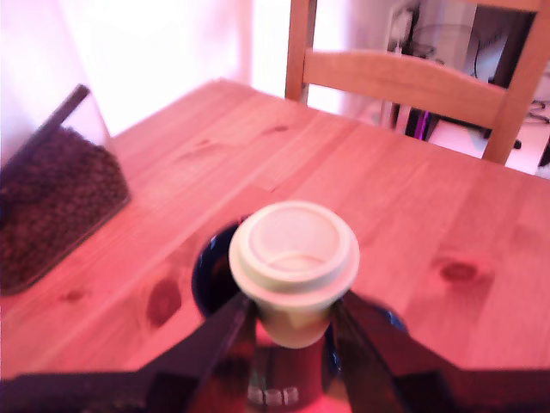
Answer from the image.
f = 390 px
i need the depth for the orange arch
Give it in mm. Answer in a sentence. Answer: This photo doesn't show any orange arch.
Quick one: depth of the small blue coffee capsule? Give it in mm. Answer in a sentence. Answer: I'd need a view that shows the small blue coffee capsule, and this one doesn't.
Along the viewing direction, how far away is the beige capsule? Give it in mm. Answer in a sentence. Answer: I'd estimate 102 mm.
